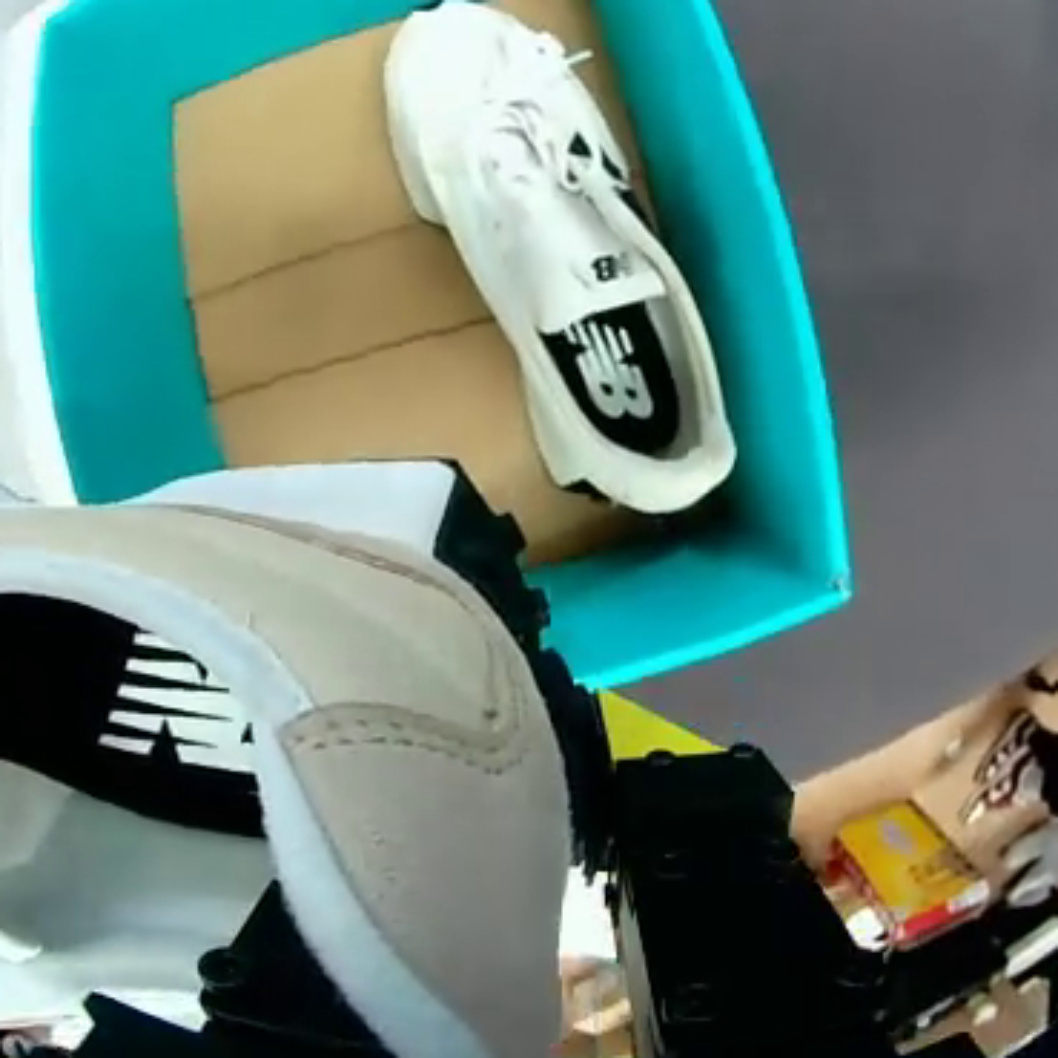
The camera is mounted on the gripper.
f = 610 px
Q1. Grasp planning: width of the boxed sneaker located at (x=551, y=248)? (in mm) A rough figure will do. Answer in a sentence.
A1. A gripper closing on the boxed sneaker located at (x=551, y=248) needs an opening of about 72 millimeters.

